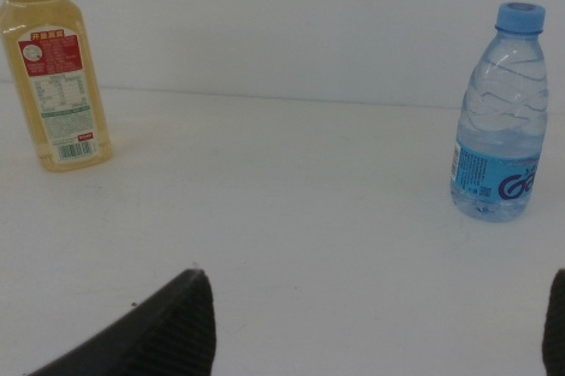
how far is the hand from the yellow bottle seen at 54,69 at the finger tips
0.411 meters away.
